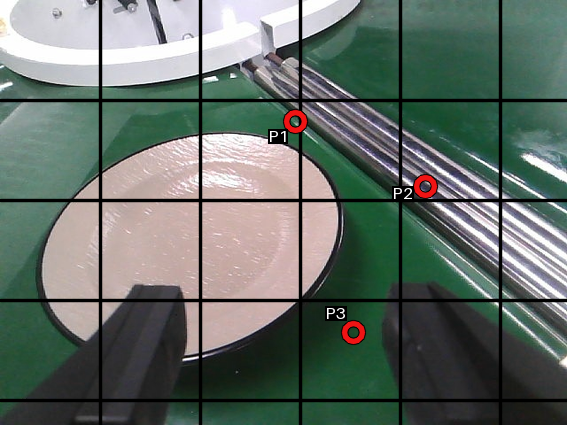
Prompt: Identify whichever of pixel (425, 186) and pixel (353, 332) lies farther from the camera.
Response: pixel (425, 186)

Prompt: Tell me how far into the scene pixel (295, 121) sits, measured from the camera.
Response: 49.7cm

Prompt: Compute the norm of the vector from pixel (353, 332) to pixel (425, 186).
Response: 17.1cm

